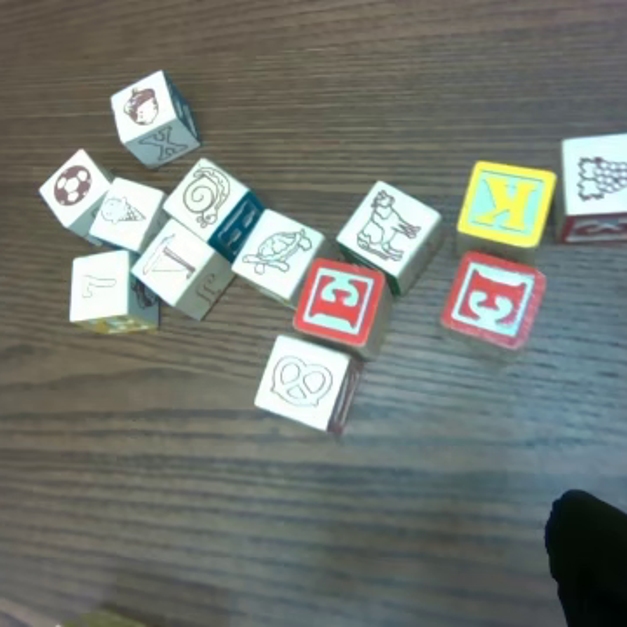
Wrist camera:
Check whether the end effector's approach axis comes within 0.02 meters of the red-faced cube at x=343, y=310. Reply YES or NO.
NO
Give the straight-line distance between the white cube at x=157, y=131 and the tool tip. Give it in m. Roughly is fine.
around 0.22 meters
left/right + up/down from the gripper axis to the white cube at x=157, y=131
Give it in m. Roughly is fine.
left 0.06 meters and up 0.04 meters
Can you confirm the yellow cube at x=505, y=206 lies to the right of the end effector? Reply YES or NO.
YES
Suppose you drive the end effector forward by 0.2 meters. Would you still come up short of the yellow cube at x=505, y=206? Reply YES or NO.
NO
